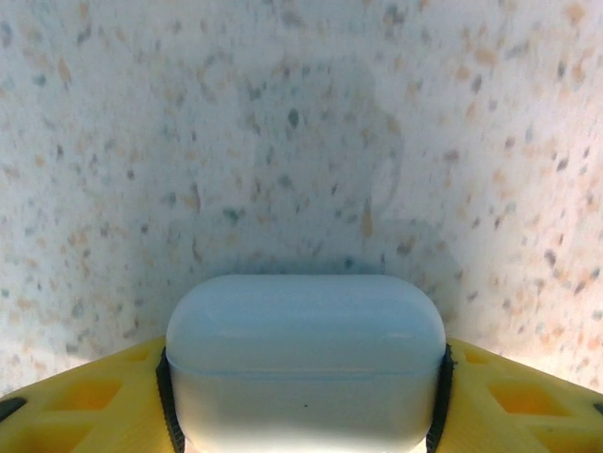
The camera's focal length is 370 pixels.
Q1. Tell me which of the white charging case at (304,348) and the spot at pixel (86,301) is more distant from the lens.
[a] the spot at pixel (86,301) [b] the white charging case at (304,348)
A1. [a] the spot at pixel (86,301)

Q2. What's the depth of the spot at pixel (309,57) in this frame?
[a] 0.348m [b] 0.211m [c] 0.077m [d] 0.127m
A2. [c] 0.077m

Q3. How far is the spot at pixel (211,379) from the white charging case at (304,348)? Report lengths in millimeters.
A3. 19mm.

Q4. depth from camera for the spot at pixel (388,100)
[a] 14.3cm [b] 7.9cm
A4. [b] 7.9cm

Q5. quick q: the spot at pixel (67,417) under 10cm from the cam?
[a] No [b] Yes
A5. [b] Yes

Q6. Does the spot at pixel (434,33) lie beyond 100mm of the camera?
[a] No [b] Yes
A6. [a] No

